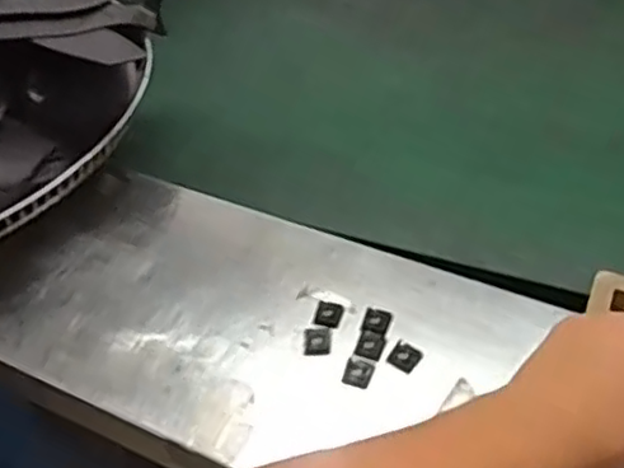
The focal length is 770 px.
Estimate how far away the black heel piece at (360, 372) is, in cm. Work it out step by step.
Edges: (362, 359), (353, 386)
True size ≈ 2.0 cm
Size in the image = √((362 - 353)² + (386 - 359)²) = 28 px
Distance = focal length · true size / size in the image = 770 · 2.0 / 28 = 55.0 cm
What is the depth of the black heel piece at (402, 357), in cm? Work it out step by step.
Edges: (392, 349), (417, 365)
True size ≈ 2.0 cm
Size in the image = √((417 - 392)² + (365 - 349)²) = 30 px
Distance = focal length · true size / size in the image = 770 · 2.0 / 30 = 51.3 cm
